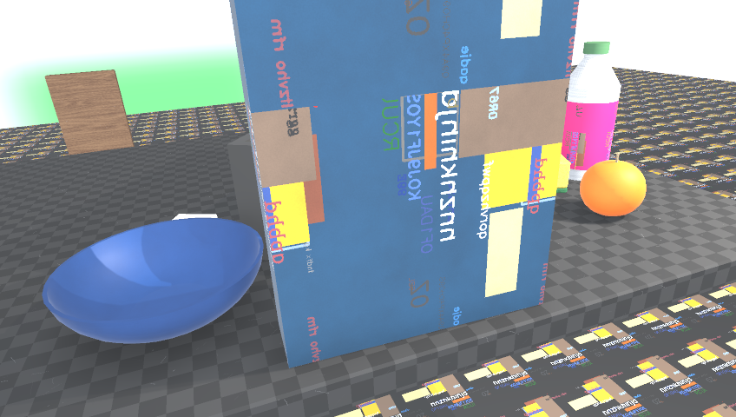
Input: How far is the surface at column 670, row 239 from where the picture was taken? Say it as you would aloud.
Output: nineteen inches
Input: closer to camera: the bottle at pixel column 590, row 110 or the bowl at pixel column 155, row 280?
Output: the bowl
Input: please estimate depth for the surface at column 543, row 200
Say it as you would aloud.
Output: fourteen inches
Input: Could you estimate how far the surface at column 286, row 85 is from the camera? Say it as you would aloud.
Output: ten inches
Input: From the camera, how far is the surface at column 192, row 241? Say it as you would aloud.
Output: eighteen inches
